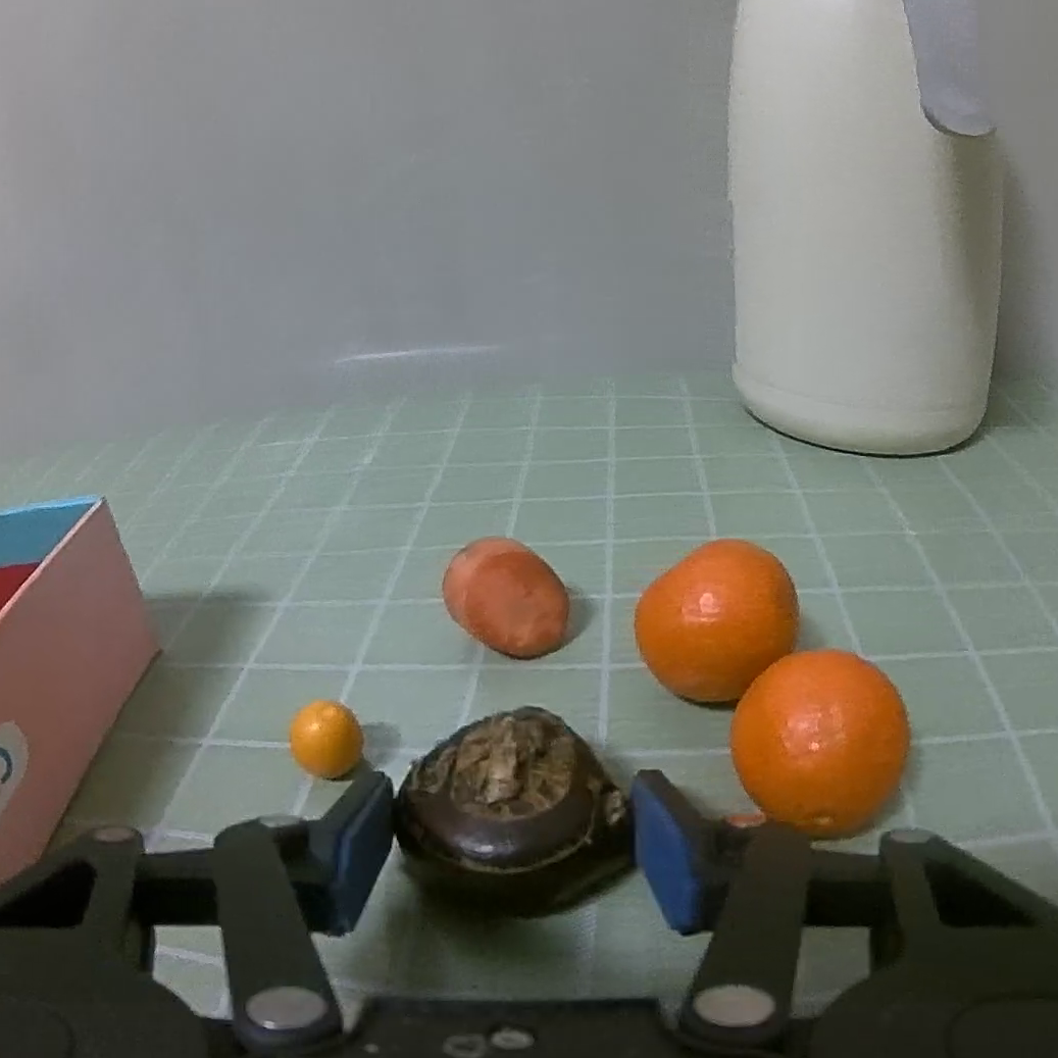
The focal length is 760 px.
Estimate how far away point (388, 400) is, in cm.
40.9
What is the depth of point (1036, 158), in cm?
29.9
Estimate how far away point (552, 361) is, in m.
0.43
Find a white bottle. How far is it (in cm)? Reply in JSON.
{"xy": [864, 214], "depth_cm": 23.7}
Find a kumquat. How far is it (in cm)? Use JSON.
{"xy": [325, 737], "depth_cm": 17.8}
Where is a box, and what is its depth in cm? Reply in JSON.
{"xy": [53, 633], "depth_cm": 18.2}
